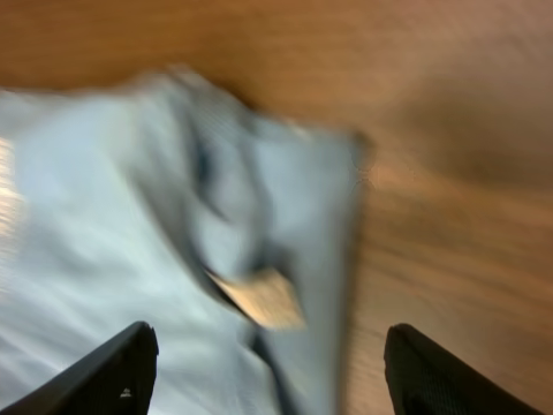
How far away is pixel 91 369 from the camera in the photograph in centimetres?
6.6

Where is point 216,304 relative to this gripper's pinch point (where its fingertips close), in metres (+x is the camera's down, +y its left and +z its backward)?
(0.008, 0.025, -0.068)

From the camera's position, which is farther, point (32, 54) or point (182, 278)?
point (32, 54)

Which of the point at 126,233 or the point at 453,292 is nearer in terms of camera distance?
the point at 453,292

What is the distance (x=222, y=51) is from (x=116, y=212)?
0.286ft

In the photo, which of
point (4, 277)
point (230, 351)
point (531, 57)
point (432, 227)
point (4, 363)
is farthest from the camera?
point (4, 363)

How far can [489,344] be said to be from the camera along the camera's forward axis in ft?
0.480

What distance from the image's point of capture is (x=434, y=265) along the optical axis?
148 millimetres

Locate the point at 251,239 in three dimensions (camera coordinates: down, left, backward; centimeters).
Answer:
(1.3, 1.0, -15.6)

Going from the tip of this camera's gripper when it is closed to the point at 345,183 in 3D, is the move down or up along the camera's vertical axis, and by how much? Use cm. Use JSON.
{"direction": "up", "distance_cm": 4.4}

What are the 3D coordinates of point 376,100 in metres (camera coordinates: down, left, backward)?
(-0.041, -0.038, -0.144)

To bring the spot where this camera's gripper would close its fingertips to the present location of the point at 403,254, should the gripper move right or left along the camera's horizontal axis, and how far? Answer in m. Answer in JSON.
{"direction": "right", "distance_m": 0.053}

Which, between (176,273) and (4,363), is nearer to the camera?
(176,273)

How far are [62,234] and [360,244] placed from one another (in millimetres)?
146

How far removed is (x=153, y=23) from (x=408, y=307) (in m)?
0.172

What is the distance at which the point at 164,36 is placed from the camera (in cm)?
17.5

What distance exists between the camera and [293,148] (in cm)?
15.7

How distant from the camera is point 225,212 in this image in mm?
158

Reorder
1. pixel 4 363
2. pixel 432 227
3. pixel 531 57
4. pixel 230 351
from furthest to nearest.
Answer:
pixel 4 363
pixel 230 351
pixel 432 227
pixel 531 57

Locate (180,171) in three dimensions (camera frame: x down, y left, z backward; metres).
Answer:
(-0.015, 0.041, -0.159)

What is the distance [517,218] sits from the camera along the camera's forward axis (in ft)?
0.439

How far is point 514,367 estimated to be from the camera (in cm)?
14.4

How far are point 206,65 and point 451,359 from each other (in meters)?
0.150

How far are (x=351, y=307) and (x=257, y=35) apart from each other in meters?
0.124

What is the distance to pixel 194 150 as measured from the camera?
158 millimetres

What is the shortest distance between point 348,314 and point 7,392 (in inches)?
8.73

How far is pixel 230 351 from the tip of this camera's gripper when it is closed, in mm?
81
